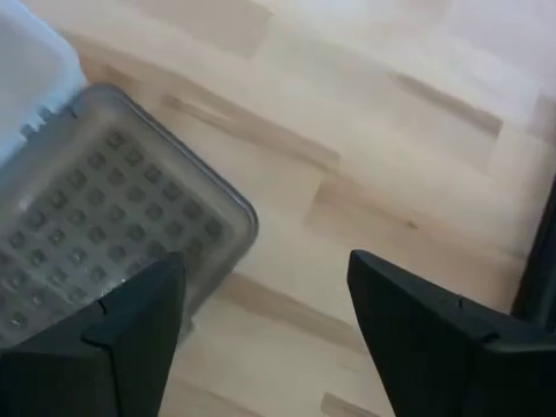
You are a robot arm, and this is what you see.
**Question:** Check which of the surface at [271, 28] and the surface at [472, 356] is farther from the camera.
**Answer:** The surface at [271, 28]

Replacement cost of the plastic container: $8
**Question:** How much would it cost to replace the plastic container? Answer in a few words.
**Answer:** 8 dollars

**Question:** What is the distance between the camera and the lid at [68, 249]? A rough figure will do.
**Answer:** 22 cm

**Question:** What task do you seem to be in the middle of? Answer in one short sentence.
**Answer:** I may be handling the hinged plastic container, but the exact task isn't clear from this view.

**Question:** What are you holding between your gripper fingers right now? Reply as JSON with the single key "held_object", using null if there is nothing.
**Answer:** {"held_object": null}

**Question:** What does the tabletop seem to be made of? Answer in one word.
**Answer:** Wood

